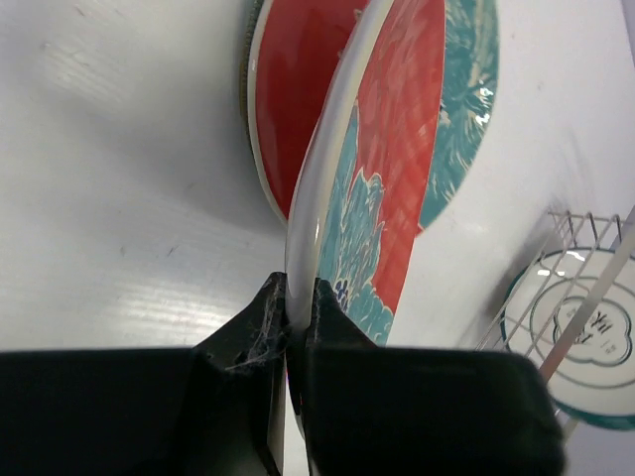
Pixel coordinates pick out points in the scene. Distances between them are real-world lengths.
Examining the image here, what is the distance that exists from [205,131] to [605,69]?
516 millimetres

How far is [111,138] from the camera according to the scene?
0.191 metres

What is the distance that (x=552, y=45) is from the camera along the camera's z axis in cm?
38.9

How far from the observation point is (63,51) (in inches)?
6.62

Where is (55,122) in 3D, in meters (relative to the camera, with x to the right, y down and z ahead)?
(-0.120, -0.054, 0.176)

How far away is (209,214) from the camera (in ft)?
0.778

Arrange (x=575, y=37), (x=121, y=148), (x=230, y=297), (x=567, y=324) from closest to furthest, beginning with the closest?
(x=121, y=148) → (x=230, y=297) → (x=575, y=37) → (x=567, y=324)

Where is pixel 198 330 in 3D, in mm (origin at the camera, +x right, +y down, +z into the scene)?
(-80, 60, 263)

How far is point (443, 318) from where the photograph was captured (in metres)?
0.457

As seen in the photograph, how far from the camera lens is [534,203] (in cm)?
49.1

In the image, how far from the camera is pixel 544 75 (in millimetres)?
400

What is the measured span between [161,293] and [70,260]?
2.10 inches

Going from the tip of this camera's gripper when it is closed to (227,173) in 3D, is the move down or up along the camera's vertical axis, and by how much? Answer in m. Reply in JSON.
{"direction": "up", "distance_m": 0.058}

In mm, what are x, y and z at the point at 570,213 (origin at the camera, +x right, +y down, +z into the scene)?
(371, -41, 567)

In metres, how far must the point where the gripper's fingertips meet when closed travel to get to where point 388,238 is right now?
0.116

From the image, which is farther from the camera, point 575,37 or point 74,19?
point 575,37

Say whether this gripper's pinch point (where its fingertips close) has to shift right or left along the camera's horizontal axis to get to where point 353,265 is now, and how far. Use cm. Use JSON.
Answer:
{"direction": "right", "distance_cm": 2.7}

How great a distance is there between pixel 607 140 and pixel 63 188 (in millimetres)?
671

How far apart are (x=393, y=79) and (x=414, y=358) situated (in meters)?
0.176

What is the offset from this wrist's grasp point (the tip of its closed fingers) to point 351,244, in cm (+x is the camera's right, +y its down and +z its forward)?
(2.5, -1.5, 6.8)

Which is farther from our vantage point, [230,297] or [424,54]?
[230,297]

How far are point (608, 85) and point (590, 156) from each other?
3.68 inches

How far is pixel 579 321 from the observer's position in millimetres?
444

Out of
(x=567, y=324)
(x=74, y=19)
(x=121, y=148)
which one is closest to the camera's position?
(x=74, y=19)

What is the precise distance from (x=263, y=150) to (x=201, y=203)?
0.177ft

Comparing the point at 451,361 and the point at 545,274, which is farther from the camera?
the point at 545,274

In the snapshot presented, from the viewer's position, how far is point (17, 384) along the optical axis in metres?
0.032
